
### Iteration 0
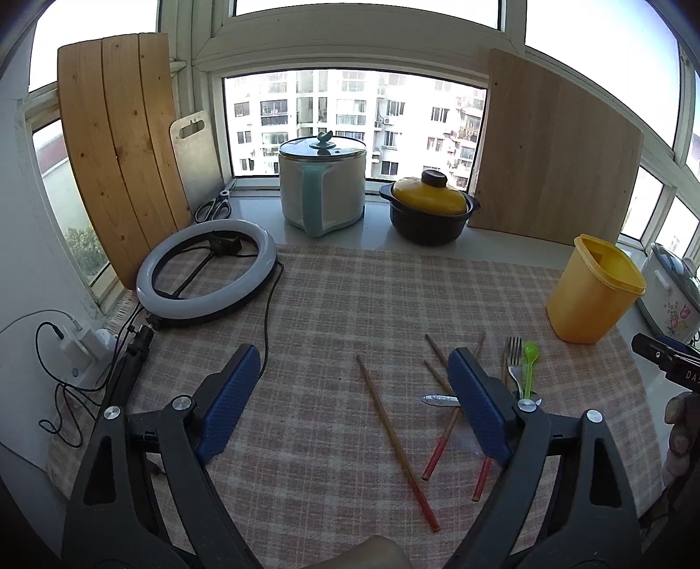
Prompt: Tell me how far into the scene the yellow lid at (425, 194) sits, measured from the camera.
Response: 45 cm.


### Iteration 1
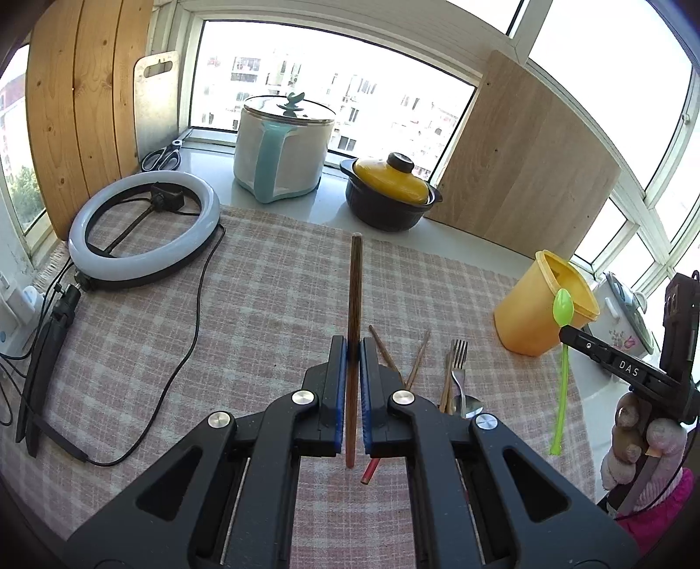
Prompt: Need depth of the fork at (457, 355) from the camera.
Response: 33 cm.

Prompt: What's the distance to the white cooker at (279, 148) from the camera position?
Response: 34 cm.

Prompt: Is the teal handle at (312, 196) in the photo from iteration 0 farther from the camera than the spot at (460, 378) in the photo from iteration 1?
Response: Yes.

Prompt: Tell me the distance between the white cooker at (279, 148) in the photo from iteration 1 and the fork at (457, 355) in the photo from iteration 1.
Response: 37 cm.

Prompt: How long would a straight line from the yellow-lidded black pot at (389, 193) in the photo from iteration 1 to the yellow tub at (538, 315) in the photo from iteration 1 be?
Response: 30 cm.

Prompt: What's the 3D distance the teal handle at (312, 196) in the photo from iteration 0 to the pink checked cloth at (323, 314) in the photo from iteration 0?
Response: 18 cm.

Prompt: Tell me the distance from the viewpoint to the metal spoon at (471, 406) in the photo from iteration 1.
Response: 28 cm.

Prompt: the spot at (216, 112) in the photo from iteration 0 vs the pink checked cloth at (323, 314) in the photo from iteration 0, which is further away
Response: The spot at (216, 112) in the photo from iteration 0.

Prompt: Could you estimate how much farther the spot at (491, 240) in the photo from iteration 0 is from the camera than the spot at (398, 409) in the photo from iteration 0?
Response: 26 cm.

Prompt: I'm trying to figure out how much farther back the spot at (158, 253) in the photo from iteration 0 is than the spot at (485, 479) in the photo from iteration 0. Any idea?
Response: 21 cm.

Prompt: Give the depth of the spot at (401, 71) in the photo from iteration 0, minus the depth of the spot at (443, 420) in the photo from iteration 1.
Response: 38 cm.

